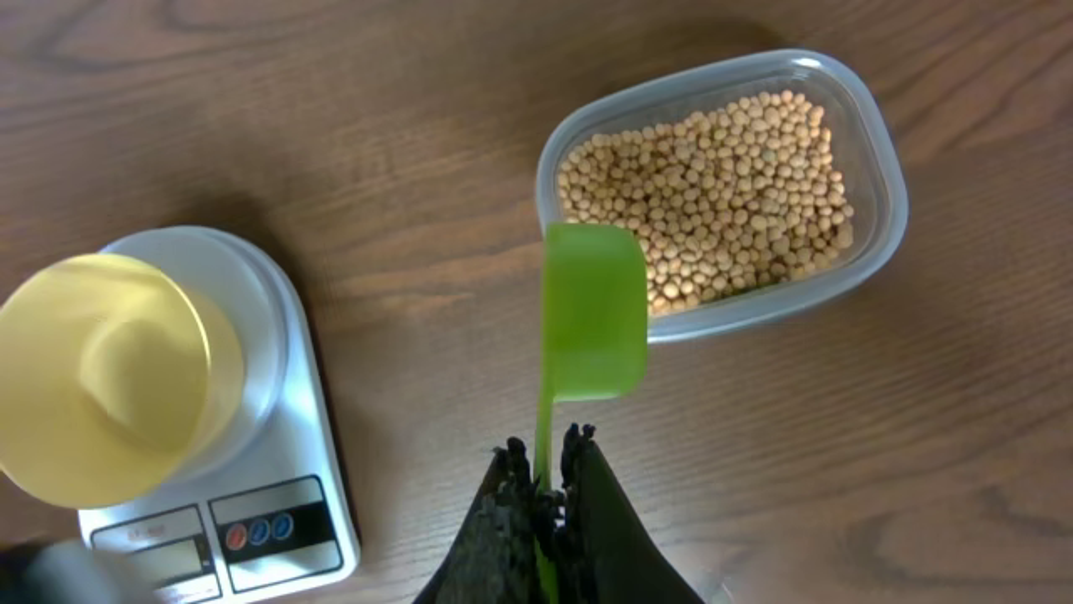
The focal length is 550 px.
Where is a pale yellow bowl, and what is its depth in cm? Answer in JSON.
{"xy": [121, 351], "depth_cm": 29.2}
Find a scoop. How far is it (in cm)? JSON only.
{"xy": [594, 259], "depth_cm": 11.1}
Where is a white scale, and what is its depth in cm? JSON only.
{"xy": [237, 536], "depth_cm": 30.2}
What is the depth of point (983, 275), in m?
0.302
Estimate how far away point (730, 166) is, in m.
0.271
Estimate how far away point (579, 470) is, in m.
0.081
